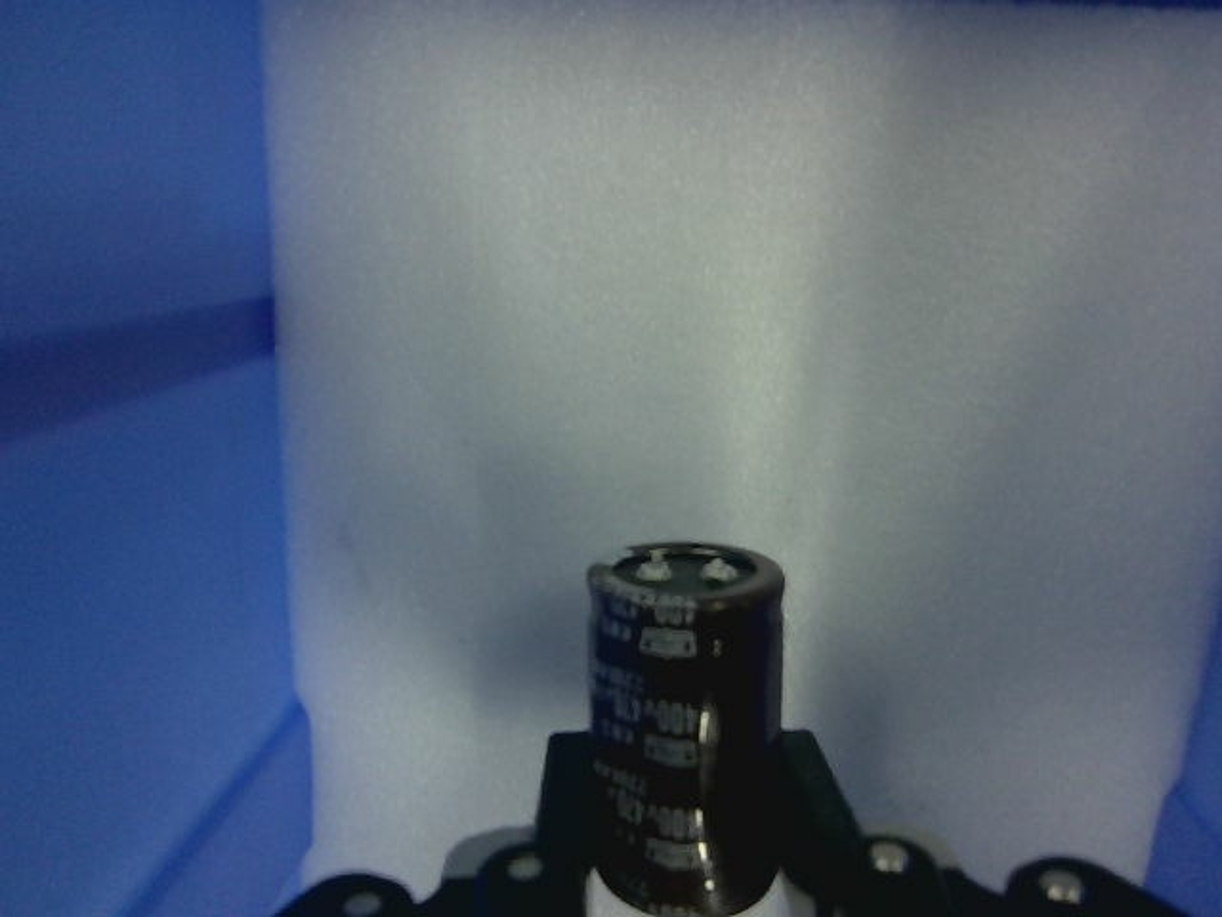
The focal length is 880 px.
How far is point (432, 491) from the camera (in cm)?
17.8
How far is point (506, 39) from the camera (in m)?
0.155
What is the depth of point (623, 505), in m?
0.175
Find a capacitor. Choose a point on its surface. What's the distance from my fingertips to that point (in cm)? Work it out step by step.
Where the fingertips would meet: pixel (682, 784), depth ≈ 16.0 cm
Capacitor: pixel (684, 621), depth ≈ 12.3 cm
Ahead = object depth − fingertip depth = 12.3 − 16.0 = -3.7 cm
Right of the fingertips ≈ -0.2 cm
Down from the fingertips ≈ -3.6 cm
Distance = √(ahead² + right² + down²) = √((-3.7)² + (-0.2)² + (-3.6)²) = 5.2 cm
